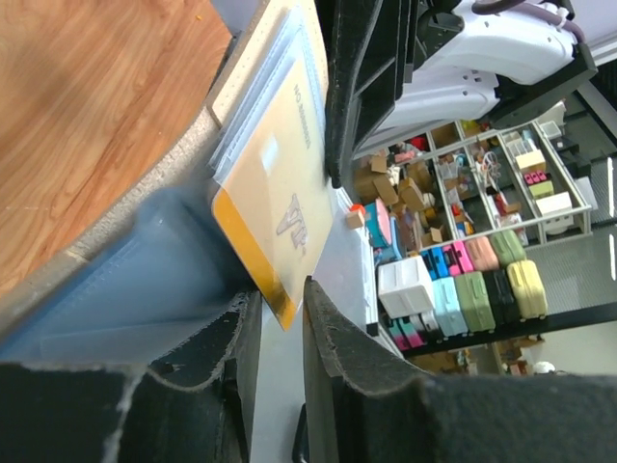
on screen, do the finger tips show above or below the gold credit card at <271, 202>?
In the image, the finger tips are below the gold credit card at <271, 202>.
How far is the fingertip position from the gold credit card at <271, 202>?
It's 3.1 cm.
